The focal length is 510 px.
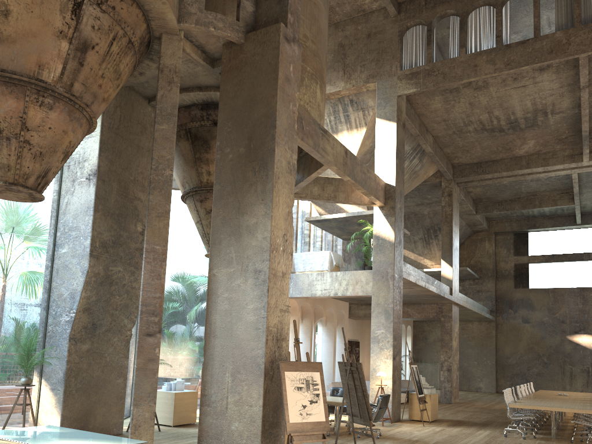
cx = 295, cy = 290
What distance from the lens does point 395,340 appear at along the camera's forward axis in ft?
43.6

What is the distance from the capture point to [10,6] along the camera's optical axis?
603 centimetres

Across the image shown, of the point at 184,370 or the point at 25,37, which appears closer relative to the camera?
the point at 25,37

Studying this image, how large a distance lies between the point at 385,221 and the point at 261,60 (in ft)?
22.7

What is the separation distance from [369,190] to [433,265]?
50.6ft

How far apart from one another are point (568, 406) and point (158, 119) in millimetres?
9883

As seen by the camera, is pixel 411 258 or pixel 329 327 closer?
pixel 329 327

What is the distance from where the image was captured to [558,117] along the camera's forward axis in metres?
16.0

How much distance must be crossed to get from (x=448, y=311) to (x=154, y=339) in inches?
585

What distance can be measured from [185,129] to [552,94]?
10899 millimetres

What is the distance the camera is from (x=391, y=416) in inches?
508

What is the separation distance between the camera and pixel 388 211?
537 inches

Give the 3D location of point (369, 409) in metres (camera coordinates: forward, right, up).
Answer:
(8.22, 1.19, -1.91)

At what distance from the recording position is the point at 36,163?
22.2 ft

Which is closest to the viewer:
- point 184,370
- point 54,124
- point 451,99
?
point 54,124

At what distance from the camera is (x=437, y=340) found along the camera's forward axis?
28.8m

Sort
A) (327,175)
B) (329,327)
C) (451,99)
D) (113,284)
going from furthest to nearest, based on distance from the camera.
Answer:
1. (329,327)
2. (327,175)
3. (451,99)
4. (113,284)

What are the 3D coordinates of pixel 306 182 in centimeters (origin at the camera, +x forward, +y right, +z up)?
(1208, 24, 257)

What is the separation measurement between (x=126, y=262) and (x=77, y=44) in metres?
3.86

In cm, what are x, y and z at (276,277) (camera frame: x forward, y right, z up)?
(718, -27, 19)

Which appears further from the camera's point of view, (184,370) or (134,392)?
(184,370)

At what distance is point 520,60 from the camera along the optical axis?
40.8 ft

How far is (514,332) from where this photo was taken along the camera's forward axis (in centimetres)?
2721
